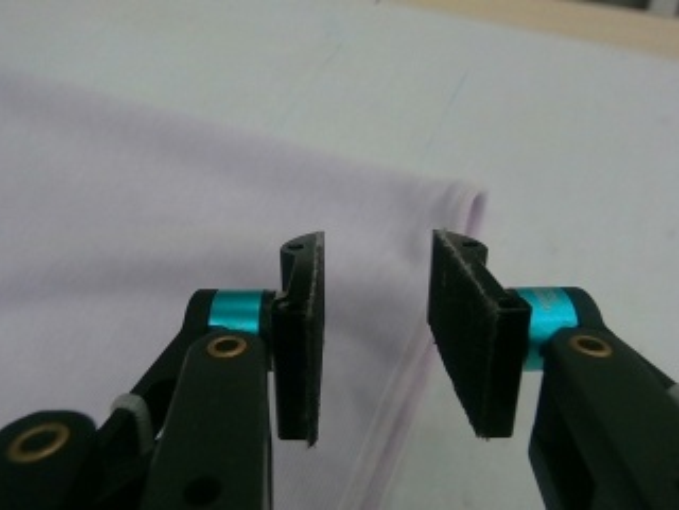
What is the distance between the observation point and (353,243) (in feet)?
0.595

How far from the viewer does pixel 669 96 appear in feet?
0.712

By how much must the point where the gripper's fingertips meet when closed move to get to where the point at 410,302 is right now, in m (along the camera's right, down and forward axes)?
(0.019, 0.011, 0.054)

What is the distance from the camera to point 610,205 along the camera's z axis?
18.5 cm

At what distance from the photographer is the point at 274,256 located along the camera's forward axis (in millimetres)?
180

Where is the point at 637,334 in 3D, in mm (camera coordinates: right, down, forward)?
(100, 27, 155)

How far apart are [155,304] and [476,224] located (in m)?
0.127

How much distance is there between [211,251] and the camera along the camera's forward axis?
183 mm

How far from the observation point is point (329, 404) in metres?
0.148

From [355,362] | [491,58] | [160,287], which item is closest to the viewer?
[355,362]

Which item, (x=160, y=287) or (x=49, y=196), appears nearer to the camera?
(x=160, y=287)

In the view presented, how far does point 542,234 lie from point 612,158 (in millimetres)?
54

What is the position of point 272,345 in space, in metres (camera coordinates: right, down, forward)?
(-0.011, 0.015, 0.078)

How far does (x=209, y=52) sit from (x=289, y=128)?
8.4cm

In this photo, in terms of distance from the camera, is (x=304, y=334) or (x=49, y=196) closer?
(x=304, y=334)

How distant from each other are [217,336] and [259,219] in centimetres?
12.2

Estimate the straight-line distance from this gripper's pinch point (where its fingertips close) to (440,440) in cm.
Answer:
6.2

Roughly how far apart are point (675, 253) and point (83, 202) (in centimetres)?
24.1

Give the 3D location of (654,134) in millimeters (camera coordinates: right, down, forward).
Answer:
(139, -53, 204)

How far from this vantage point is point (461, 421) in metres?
0.143

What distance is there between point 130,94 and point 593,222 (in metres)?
0.231

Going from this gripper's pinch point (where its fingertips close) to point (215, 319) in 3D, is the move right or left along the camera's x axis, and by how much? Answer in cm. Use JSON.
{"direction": "left", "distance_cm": 2.9}

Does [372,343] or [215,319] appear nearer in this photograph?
[215,319]

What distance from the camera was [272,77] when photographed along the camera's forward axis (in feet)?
0.796

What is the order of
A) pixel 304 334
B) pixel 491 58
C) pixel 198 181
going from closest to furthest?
pixel 304 334 < pixel 198 181 < pixel 491 58

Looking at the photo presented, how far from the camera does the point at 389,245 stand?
0.591 feet

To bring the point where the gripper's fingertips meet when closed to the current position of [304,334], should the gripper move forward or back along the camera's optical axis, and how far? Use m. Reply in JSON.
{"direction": "back", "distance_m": 0.036}
